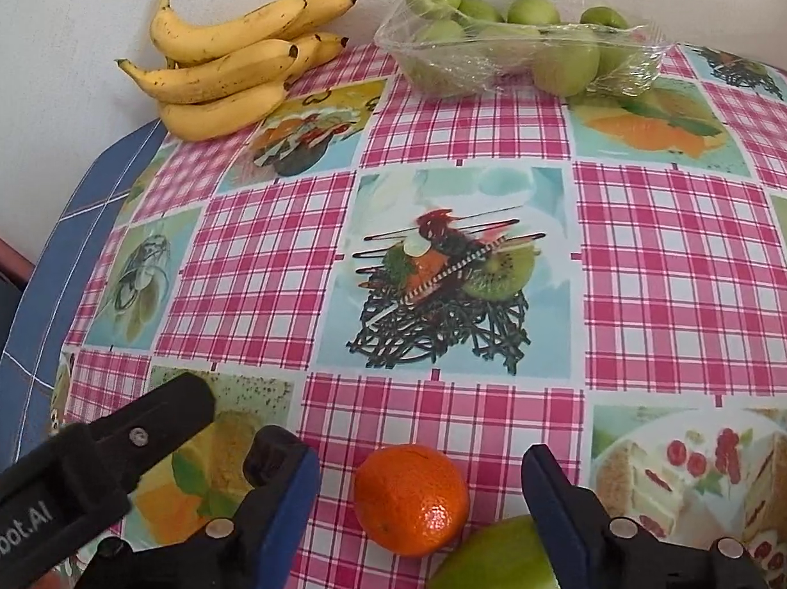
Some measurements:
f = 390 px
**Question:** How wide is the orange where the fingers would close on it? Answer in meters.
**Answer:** approx. 0.039 m

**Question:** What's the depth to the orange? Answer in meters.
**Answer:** approx. 0.117 m

